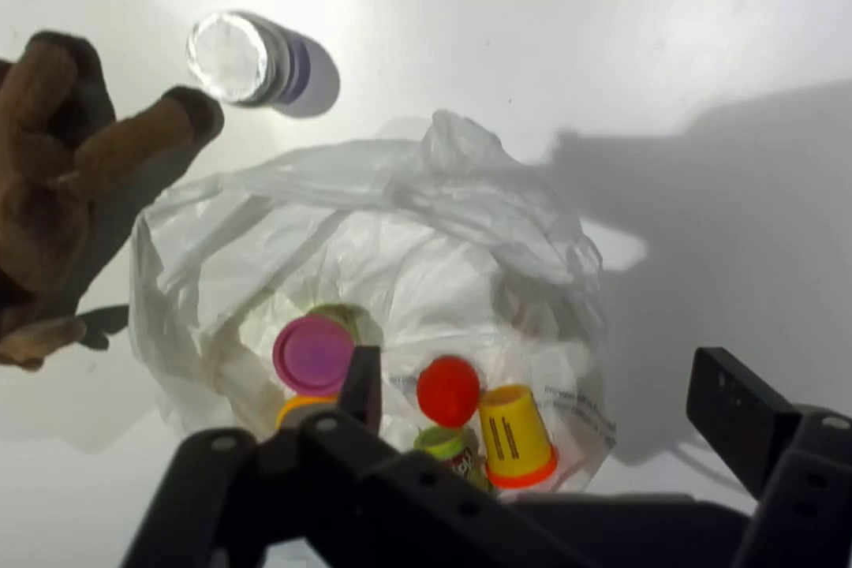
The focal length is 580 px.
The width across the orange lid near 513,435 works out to 4.3 cm.
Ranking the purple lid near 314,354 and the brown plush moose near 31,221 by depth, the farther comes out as the purple lid.
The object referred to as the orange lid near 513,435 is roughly 6.9 cm long.
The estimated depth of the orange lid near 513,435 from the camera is 38.6 cm.
